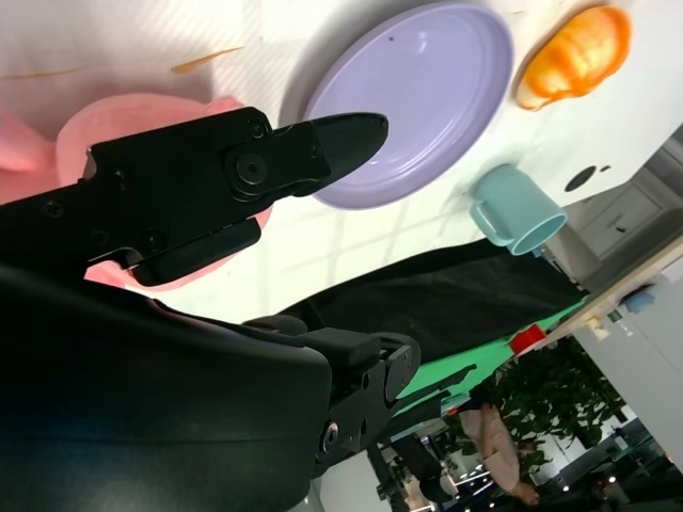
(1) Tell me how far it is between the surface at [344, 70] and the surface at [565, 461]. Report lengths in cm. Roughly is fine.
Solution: Straight-line distance, the surface at [344, 70] to the surface at [565, 461]: 507 cm.
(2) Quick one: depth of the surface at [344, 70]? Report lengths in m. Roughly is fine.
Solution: From the lens, the surface at [344, 70] is about 0.29 m away.
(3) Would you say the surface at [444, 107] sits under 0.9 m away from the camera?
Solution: Yep
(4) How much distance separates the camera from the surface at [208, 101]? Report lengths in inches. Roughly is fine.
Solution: From the lens, the surface at [208, 101] is about 11 in away.
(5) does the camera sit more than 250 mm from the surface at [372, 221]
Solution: Yep
